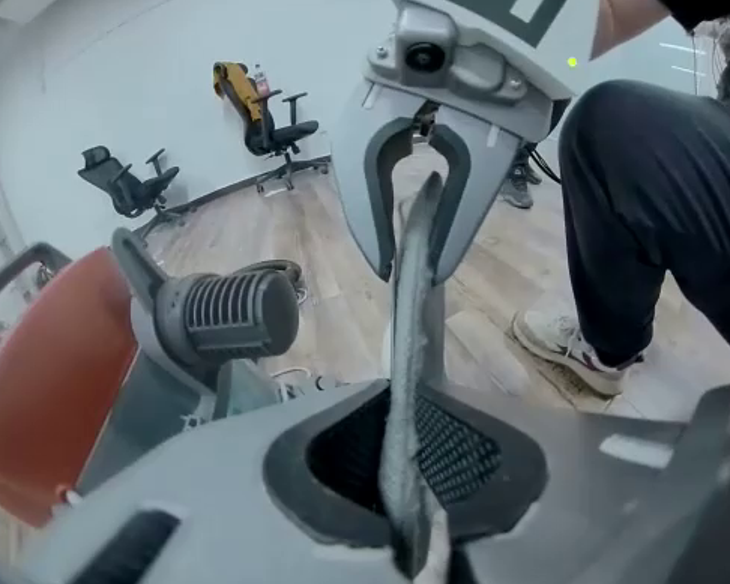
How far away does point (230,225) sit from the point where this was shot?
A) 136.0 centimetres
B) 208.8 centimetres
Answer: A
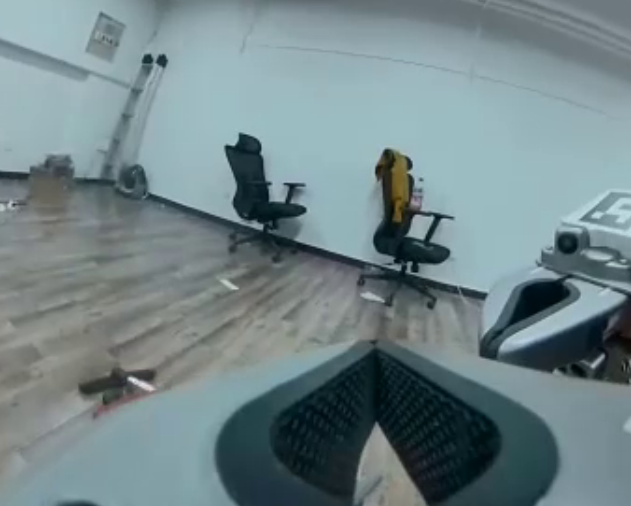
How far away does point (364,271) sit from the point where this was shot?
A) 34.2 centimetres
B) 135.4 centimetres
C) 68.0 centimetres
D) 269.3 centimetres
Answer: D
